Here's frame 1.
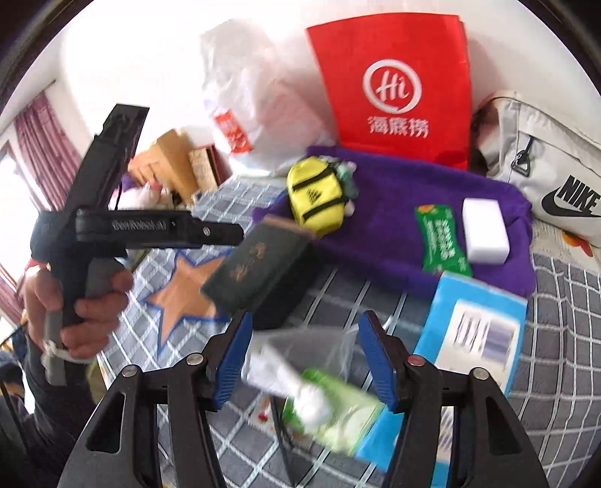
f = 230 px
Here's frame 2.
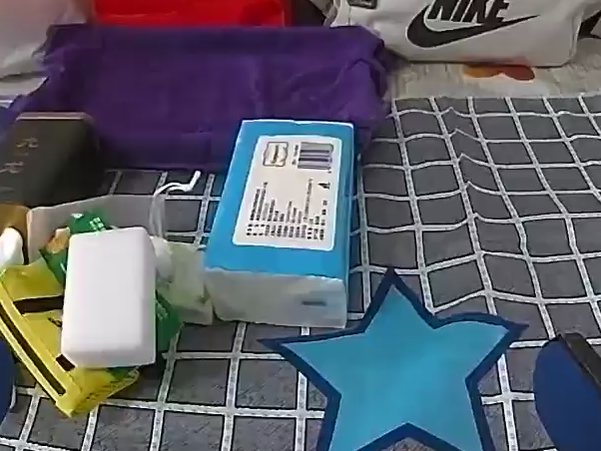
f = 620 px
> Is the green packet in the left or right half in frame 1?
right
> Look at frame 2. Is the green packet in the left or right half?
left
